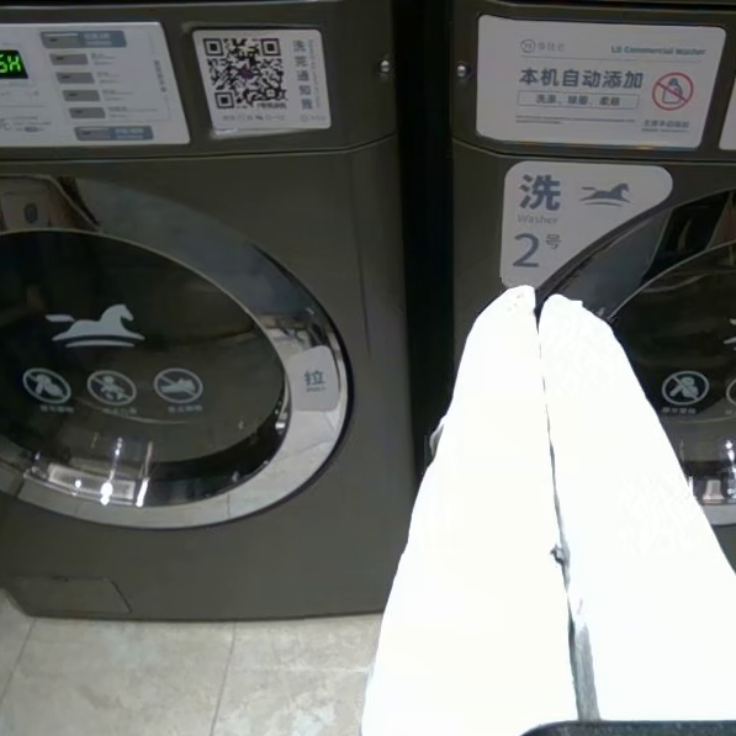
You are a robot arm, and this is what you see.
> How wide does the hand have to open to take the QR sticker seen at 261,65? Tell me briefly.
Best guess: 3.9 in.
